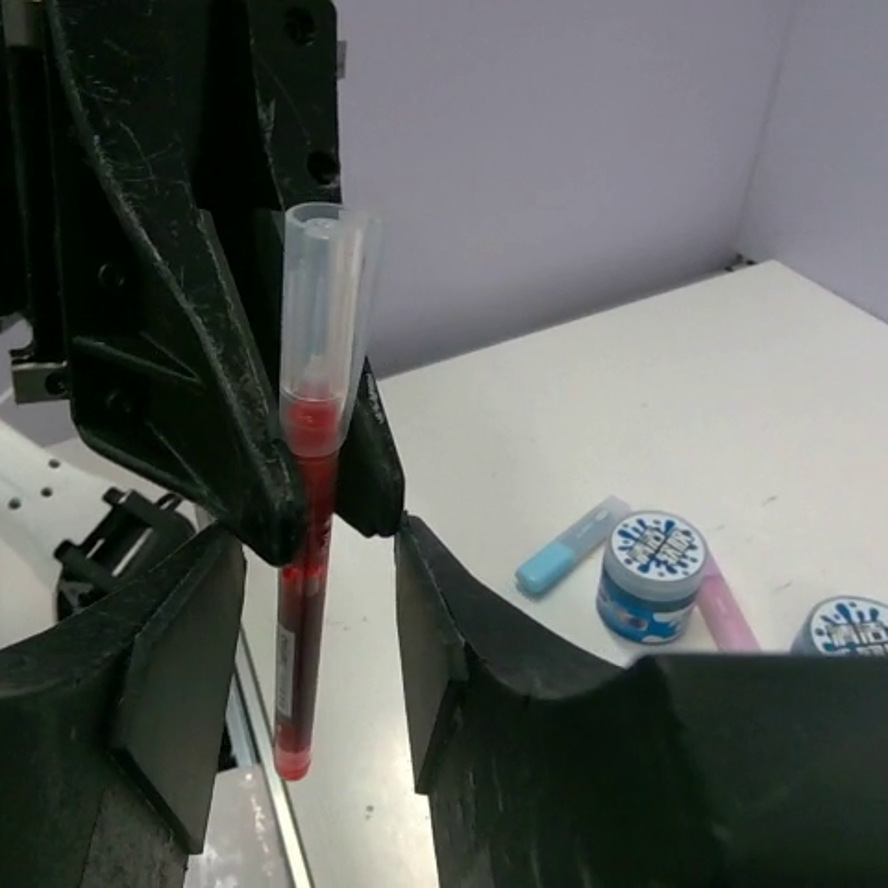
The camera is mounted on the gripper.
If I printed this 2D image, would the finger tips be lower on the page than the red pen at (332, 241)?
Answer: Yes.
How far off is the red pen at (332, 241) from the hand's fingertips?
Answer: 2.7 inches from the fingertips.
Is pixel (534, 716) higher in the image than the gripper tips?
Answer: No.
